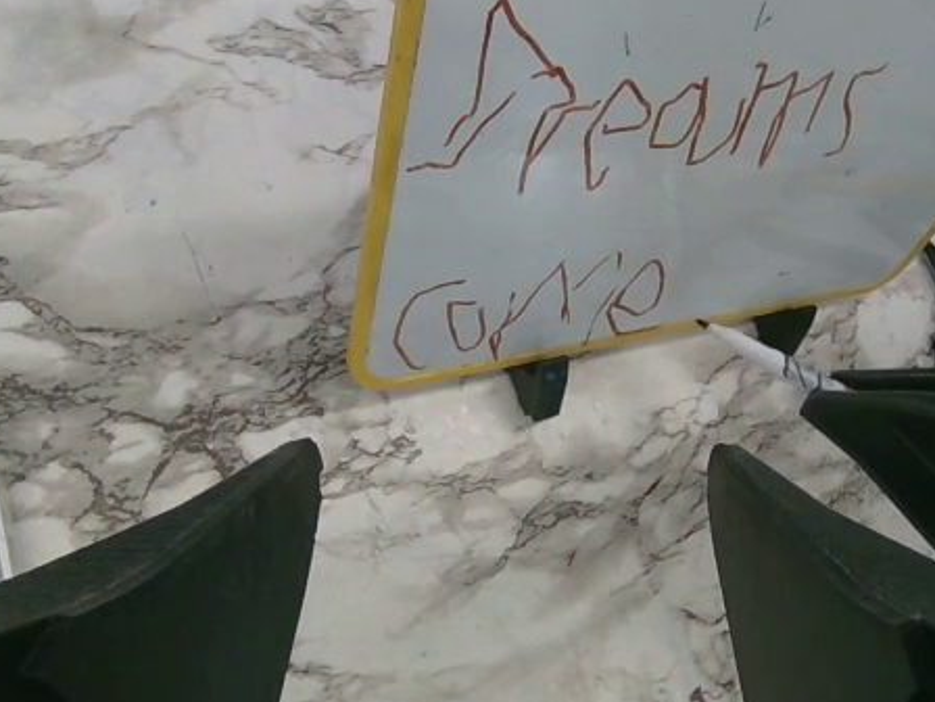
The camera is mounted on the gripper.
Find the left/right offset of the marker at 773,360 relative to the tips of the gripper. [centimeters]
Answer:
10.0 cm to the right
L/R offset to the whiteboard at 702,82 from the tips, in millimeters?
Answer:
55 mm to the right
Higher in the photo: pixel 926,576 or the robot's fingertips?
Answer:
the robot's fingertips
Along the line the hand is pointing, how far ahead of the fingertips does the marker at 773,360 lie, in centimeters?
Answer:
13.7 cm
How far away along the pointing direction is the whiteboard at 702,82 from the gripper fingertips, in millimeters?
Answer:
152 mm
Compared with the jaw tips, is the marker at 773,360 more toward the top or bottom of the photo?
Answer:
top
